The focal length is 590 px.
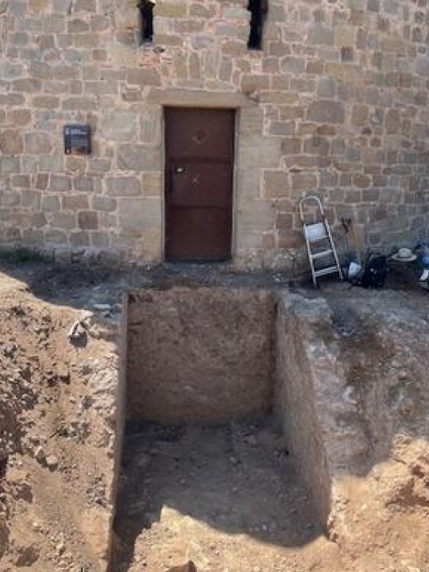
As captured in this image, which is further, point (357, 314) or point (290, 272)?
point (290, 272)

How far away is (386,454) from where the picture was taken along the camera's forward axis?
4623 millimetres

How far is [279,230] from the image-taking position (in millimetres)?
6814

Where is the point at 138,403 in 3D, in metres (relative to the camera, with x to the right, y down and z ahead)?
(-0.82, 1.27, 6.44)

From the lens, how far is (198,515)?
16.0ft

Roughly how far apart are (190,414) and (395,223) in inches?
146

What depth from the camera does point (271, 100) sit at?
6455 mm

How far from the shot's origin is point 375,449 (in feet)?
15.3

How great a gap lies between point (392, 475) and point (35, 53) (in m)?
5.57

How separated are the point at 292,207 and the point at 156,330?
6.94 ft

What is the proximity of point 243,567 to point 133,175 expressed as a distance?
4076 millimetres

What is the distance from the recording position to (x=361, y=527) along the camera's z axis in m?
4.22

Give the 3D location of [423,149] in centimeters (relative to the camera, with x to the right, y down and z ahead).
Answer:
(284, -185, 798)

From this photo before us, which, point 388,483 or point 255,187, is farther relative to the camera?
point 255,187

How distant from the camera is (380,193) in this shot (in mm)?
7454

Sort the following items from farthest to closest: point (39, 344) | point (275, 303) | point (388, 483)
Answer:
point (275, 303), point (39, 344), point (388, 483)

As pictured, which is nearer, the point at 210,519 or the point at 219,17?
the point at 210,519

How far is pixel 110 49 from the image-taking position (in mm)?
6273

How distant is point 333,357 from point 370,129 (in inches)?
127

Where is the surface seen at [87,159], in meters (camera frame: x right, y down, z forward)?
(-1.41, -1.41, 6.58)

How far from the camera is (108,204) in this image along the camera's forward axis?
6652 millimetres

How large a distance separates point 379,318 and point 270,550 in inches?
93.8

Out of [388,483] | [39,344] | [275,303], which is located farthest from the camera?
[275,303]
